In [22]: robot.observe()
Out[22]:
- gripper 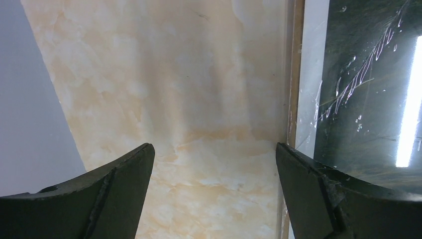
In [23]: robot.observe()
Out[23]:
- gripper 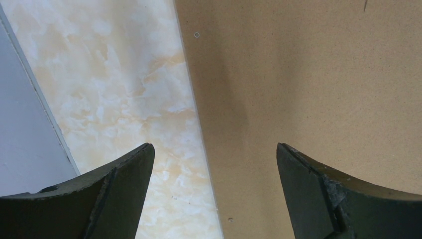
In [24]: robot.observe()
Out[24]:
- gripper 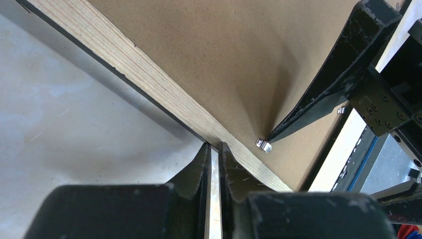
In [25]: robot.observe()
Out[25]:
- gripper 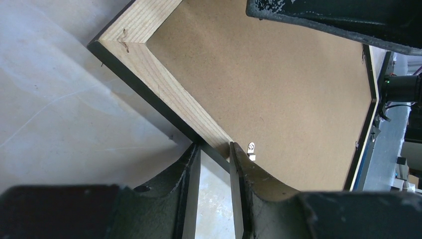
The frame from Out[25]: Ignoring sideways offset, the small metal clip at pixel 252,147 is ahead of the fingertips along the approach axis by 21 mm.
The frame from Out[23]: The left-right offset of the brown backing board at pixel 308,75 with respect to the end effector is 76 mm right.
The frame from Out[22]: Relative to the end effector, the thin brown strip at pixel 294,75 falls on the right.
